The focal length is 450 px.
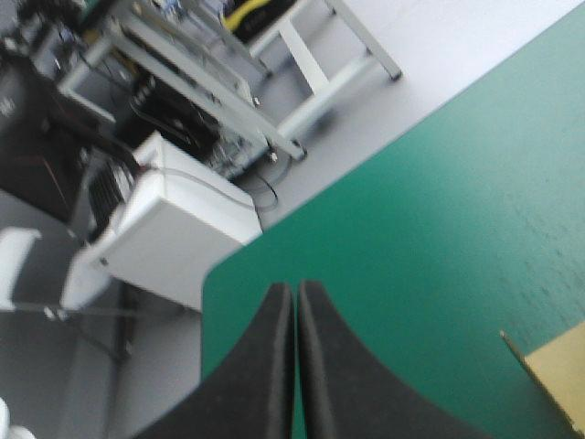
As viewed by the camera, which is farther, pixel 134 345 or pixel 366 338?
pixel 134 345

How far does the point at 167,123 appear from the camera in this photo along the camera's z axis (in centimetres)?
225.2

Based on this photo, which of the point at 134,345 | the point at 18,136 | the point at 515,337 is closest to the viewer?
the point at 515,337

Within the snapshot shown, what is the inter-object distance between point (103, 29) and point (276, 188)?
3.049 feet

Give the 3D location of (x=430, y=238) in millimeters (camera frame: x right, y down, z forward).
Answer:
(154, 45, 494)

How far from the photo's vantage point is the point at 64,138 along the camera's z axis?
1727 millimetres

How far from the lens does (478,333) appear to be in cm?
41.1

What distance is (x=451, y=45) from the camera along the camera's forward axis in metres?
1.780

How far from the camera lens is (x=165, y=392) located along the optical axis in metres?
1.992

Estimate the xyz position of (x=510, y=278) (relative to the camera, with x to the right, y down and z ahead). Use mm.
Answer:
(202, 75, 417)

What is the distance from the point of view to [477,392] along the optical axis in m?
0.387

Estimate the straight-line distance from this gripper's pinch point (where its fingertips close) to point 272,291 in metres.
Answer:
0.016

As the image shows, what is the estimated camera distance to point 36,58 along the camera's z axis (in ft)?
6.688

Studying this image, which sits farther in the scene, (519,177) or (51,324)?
(51,324)

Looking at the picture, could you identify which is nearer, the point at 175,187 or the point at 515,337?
the point at 515,337

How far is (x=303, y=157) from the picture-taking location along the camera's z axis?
2038mm

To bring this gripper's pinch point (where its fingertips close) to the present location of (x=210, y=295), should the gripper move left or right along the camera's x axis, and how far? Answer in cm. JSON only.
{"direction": "left", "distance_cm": 12.3}

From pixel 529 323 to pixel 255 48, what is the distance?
8.340ft

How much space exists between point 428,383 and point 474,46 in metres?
1.567

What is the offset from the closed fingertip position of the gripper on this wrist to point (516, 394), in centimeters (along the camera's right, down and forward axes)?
(18.2, 12.8, 24.8)

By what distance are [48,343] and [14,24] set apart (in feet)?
5.045

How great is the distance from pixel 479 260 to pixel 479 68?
1.367 metres

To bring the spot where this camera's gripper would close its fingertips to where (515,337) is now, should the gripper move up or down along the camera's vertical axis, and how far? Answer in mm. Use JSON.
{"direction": "down", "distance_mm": 88}

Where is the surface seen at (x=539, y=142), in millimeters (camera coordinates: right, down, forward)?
(256, -56, 465)

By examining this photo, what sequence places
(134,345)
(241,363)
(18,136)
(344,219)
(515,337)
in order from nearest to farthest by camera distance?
(241,363) → (515,337) → (344,219) → (18,136) → (134,345)

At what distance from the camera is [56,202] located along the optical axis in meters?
1.528

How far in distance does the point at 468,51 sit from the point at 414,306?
1492 mm
